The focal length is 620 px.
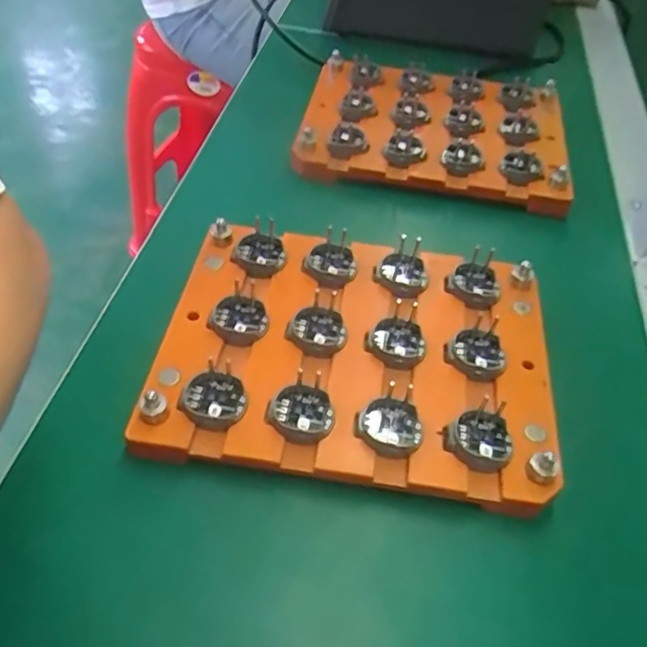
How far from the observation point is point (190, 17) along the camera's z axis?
3.165 ft

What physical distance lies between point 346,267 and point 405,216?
10.2 cm

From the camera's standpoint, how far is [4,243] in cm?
29.7

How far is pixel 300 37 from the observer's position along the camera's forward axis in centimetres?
53.4

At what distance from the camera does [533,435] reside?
0.278 metres

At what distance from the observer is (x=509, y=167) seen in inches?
16.70

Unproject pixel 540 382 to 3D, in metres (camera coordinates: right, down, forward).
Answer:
(0.106, 0.029, 0.302)

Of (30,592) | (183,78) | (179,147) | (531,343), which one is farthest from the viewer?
(179,147)

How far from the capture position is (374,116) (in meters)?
0.453

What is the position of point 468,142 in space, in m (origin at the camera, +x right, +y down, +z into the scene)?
(0.100, -0.125, 0.427)

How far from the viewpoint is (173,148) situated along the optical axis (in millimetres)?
1446

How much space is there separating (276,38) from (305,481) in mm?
415

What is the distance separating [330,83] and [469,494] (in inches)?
13.97

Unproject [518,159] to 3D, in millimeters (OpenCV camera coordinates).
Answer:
(136, -114, 430)

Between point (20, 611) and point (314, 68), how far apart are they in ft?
1.470

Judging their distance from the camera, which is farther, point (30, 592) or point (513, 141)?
point (513, 141)

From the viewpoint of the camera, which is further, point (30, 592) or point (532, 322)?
point (532, 322)

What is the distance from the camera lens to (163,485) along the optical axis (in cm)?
27.1

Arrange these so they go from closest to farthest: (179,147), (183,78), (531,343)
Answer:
1. (531,343)
2. (183,78)
3. (179,147)

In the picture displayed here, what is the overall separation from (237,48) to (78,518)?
2.703 ft

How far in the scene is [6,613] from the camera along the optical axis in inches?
9.00

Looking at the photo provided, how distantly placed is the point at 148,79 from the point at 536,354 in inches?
43.61
